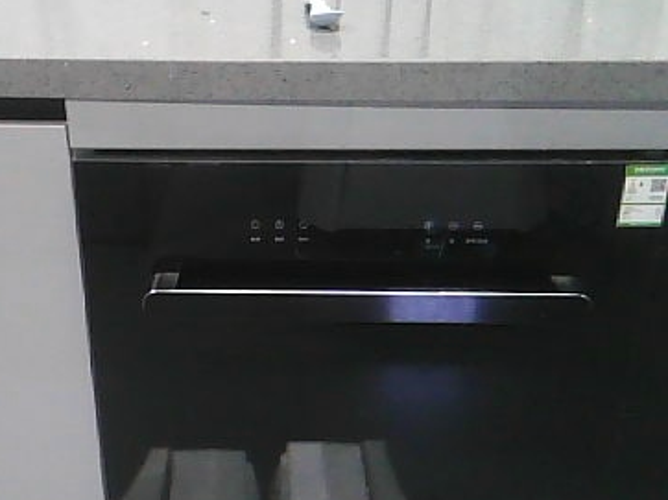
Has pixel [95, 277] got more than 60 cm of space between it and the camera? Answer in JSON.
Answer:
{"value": true}
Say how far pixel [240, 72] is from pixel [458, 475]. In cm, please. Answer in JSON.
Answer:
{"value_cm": 52.3}
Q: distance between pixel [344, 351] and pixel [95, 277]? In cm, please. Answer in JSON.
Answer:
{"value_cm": 27.6}
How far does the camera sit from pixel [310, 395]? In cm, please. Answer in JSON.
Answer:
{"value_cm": 100.4}
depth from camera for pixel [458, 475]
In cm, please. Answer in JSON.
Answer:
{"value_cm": 105.9}
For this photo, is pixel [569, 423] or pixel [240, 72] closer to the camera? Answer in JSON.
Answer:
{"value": "pixel [240, 72]"}
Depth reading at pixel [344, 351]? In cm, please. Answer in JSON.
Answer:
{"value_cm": 98.2}
